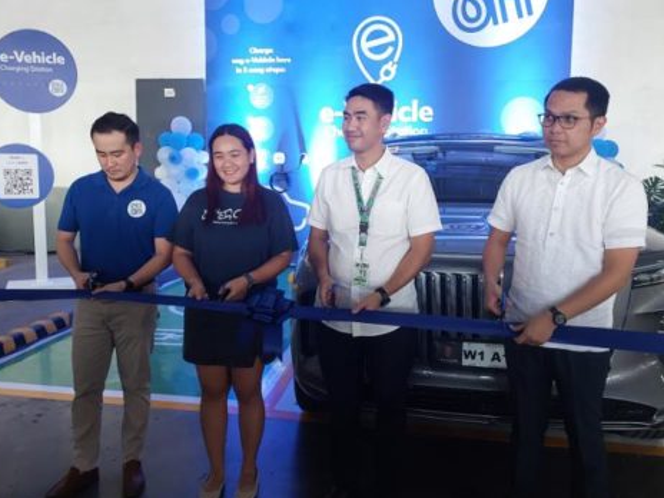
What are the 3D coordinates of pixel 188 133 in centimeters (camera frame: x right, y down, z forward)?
(-184, -147, 813)

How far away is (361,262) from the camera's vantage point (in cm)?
236

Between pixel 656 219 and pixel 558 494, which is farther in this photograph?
pixel 656 219

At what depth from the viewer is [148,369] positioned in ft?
8.82

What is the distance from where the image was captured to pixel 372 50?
803cm

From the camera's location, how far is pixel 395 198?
2.33m

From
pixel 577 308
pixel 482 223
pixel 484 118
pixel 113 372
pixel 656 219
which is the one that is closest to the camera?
pixel 577 308

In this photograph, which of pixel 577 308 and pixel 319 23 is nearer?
pixel 577 308

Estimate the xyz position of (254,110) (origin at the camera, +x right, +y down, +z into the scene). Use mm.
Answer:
(-1023, -1808, 8360)

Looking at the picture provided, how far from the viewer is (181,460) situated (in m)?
2.93

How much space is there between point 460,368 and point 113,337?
1.41 meters

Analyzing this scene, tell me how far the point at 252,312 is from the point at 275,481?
0.92 m

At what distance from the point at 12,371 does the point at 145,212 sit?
7.58 ft

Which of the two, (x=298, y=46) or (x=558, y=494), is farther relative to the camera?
(x=298, y=46)

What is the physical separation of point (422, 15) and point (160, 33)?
3.52m

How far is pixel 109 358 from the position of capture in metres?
2.64

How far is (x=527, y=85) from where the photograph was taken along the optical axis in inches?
303

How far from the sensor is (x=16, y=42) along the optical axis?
6193mm

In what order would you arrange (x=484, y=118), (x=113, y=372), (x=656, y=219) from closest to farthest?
(x=113, y=372) → (x=656, y=219) → (x=484, y=118)

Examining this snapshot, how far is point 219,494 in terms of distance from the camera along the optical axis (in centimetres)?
256

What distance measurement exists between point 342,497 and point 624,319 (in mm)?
1283

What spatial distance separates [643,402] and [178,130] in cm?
697

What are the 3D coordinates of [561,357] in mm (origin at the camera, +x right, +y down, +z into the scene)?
(753, 354, 2113)
